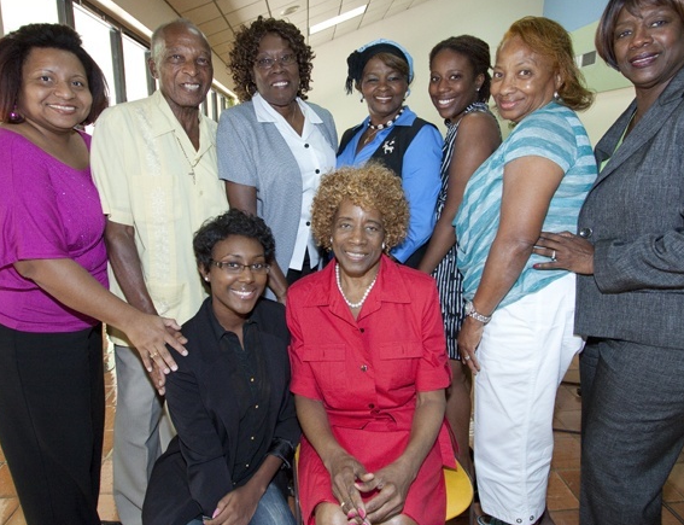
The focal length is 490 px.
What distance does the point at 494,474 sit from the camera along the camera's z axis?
5.71ft

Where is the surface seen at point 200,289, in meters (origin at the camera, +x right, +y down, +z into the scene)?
(-0.54, 0.10, 1.89)

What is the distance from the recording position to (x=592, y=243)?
1541mm

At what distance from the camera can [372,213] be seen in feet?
5.60

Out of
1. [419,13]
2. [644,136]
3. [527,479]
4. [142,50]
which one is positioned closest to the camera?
[644,136]

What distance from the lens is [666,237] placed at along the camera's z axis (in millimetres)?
1315

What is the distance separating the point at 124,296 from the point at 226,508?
80 centimetres

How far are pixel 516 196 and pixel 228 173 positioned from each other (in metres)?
1.07

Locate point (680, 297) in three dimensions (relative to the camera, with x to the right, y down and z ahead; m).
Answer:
(0.97, 0.10, 1.37)

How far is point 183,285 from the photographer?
184cm

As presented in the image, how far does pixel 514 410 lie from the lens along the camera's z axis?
1651 mm

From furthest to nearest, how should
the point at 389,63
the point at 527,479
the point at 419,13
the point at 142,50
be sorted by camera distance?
1. the point at 419,13
2. the point at 142,50
3. the point at 389,63
4. the point at 527,479

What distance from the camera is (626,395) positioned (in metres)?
1.48

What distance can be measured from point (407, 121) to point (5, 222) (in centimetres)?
151

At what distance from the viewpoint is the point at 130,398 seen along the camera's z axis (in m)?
1.90

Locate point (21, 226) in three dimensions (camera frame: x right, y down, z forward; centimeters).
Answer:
(-95, -11, 149)

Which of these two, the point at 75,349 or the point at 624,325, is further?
the point at 75,349

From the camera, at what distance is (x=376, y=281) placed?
172cm

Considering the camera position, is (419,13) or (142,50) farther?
(419,13)

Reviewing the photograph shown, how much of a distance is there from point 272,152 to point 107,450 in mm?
2158

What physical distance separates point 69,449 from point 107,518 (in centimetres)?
90

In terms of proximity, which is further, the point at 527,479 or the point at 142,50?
the point at 142,50

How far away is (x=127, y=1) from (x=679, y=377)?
18.5 feet
